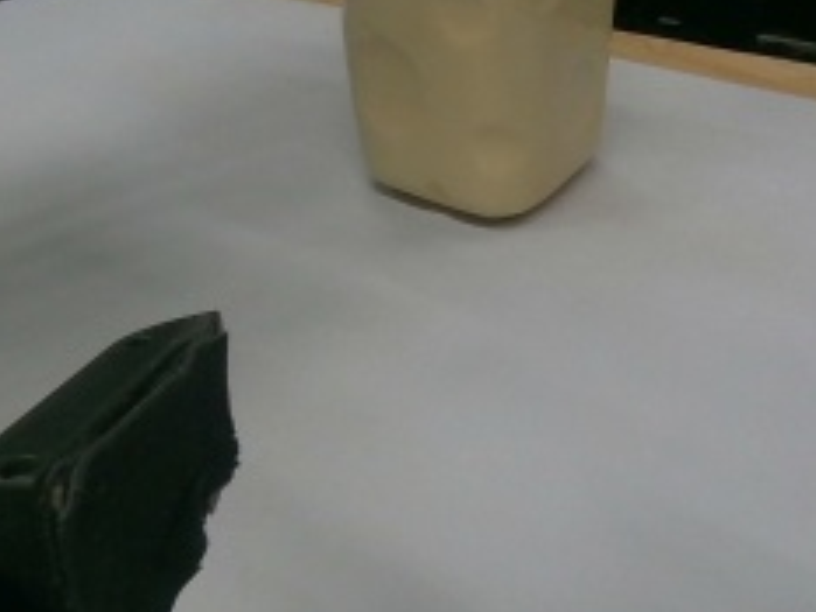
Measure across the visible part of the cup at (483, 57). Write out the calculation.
True span ≈ 9.8 cm
Edge pixels: (348, 57), (607, 57)
Apparent span = 607 - 348 = 259 px
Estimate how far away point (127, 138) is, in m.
0.369
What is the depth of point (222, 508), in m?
0.196
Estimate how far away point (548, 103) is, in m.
0.268
